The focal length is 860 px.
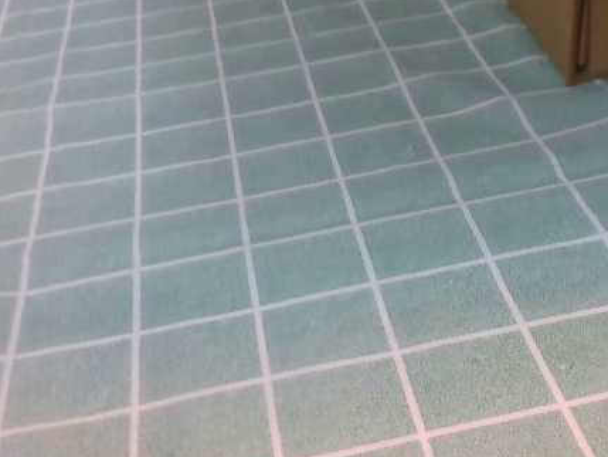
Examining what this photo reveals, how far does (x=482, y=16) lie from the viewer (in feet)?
1.686

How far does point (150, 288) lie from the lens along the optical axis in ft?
1.148

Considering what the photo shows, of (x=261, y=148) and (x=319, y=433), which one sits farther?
(x=261, y=148)

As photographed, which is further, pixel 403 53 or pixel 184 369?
pixel 403 53

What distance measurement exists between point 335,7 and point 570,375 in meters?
0.334

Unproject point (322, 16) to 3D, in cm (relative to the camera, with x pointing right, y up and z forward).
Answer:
(1.2, 13.1, 54.3)

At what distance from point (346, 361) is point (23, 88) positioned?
0.988 feet

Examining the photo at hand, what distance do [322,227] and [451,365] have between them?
0.322 feet

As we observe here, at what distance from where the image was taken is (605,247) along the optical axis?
1.092ft

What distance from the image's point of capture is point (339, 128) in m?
0.432

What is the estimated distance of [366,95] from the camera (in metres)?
0.456

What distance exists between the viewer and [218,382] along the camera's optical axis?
0.992 ft

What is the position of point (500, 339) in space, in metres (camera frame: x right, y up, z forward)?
(0.070, -0.040, 0.300)

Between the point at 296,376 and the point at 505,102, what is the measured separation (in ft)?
0.670

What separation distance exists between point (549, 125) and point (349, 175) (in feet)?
0.328

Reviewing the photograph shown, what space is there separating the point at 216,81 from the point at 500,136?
169mm

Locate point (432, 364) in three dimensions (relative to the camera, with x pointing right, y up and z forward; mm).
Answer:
(45, -47, 295)

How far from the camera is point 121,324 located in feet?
1.097

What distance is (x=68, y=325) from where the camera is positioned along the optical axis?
1.111ft

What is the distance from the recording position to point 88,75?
0.514 meters
